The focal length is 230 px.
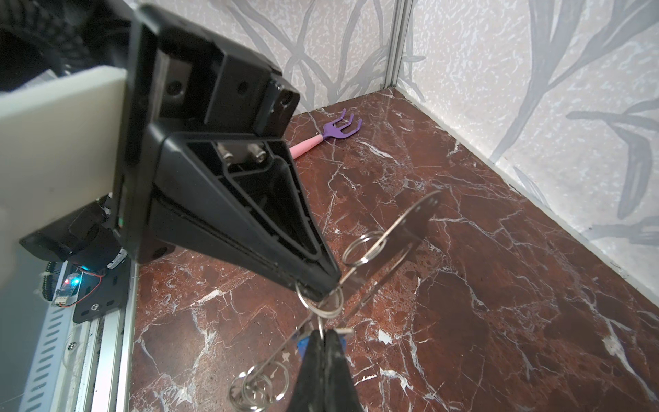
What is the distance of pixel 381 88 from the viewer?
0.759 meters

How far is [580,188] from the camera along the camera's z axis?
398 millimetres

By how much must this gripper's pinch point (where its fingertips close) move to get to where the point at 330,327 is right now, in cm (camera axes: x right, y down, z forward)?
(1.3, 10.3, 22.2)

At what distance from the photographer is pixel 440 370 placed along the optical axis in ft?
0.977

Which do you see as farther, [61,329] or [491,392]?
[61,329]

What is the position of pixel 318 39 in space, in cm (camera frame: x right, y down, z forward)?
(-0.8, -40.7, 60.0)

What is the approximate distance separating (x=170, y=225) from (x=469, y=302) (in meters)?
0.394

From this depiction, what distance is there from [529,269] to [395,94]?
526 mm

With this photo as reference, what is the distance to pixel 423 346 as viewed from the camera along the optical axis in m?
0.314

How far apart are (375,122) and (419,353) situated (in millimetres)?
492

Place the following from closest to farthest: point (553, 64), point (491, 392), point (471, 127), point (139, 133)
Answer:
point (139, 133)
point (491, 392)
point (553, 64)
point (471, 127)

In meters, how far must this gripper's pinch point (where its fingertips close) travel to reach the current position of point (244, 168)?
0.079

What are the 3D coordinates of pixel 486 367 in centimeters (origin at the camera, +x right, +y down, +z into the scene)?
(21.3, 19.2, 29.7)

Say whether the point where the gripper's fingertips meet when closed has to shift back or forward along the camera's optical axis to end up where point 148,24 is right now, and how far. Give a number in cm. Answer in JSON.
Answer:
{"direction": "back", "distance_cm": 2.1}

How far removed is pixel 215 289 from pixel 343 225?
23.7cm

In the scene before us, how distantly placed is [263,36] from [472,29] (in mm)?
460

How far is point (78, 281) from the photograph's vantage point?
0.391 metres

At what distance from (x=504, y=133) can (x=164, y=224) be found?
0.616 m

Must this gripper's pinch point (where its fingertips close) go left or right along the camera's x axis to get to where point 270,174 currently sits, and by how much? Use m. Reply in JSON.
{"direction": "left", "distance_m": 0.025}

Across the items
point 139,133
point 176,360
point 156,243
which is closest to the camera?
point 139,133

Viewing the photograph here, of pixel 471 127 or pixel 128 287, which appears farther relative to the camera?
pixel 471 127

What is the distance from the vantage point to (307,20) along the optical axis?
0.564 m

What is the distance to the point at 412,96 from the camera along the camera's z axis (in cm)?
69.7

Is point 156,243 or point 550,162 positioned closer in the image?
point 156,243

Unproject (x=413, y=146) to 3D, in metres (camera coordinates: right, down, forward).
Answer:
(0.218, -0.136, 0.548)

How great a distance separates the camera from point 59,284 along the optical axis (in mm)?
391

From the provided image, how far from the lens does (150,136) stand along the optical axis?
0.083m
